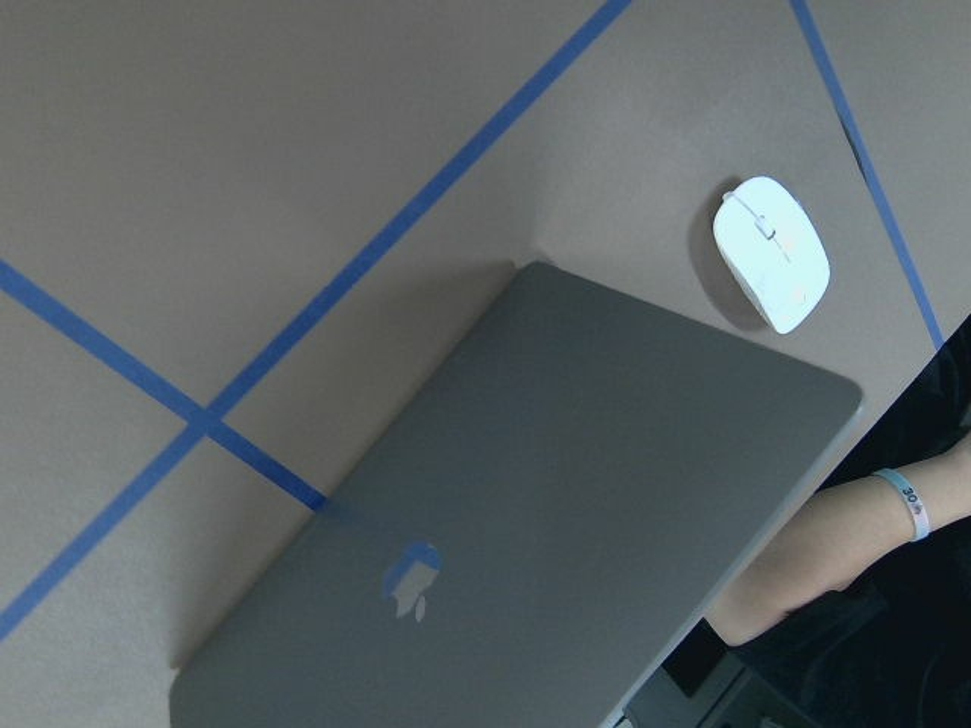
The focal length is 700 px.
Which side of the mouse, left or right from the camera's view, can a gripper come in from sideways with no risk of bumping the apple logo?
right

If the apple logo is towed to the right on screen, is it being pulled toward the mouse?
yes

